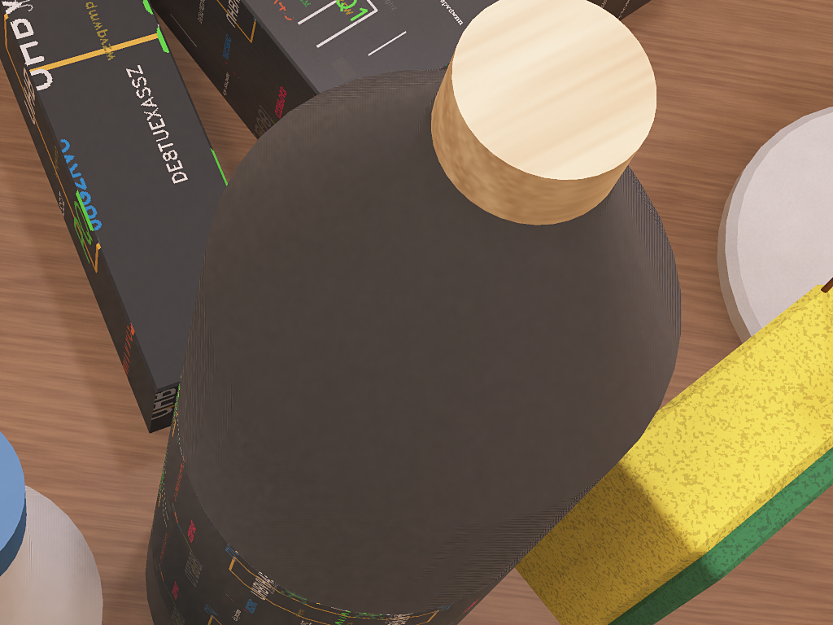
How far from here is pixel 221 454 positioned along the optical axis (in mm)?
354

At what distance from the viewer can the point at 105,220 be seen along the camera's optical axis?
53.6cm

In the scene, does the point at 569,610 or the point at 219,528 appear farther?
the point at 569,610

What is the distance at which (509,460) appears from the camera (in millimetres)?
313

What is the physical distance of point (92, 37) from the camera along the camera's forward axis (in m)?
0.556

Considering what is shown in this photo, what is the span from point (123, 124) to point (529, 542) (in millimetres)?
238

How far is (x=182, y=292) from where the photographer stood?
20.95 inches

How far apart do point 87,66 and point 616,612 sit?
232 mm

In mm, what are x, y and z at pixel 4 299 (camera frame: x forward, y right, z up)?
(564, -125, 4)

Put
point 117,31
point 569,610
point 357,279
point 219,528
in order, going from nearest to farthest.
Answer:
1. point 357,279
2. point 219,528
3. point 569,610
4. point 117,31

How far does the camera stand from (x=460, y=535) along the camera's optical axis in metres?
0.330

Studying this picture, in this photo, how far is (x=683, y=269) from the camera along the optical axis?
23.98 inches

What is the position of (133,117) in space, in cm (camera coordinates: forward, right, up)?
(54.9, -8.4, 5.7)

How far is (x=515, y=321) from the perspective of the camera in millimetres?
291

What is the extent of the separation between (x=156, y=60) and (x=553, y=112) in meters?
0.313

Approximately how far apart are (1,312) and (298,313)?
0.906 ft

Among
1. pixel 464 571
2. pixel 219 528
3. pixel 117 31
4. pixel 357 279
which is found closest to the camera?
pixel 357 279

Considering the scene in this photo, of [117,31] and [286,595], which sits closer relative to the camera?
[286,595]

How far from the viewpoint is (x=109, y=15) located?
559mm

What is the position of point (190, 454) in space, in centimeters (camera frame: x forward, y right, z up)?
(38.5, -4.7, -2.9)

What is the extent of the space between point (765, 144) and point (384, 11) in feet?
0.481

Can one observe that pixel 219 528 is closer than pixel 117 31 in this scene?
Yes

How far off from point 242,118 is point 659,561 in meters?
0.252
